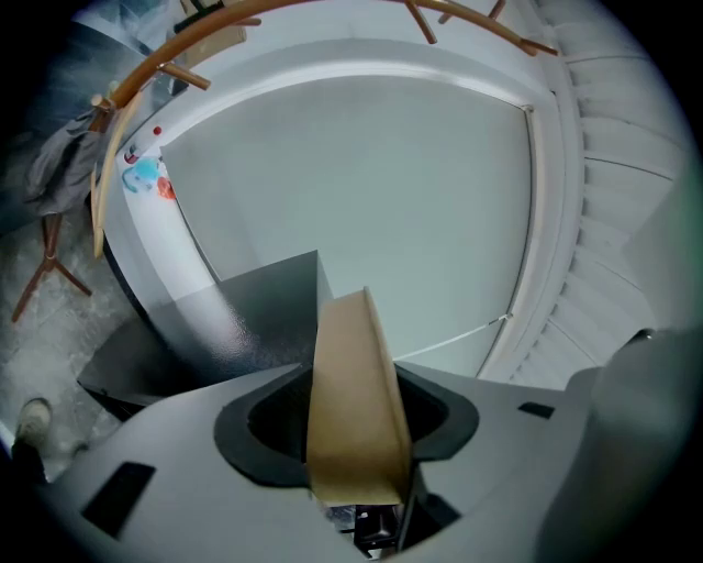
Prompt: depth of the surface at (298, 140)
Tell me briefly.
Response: About 50.8 cm from the camera.

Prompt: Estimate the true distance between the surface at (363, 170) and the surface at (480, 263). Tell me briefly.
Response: Roughly 91.8 cm in a straight line.

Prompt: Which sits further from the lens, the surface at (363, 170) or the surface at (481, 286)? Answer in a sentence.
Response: The surface at (481, 286) is further.

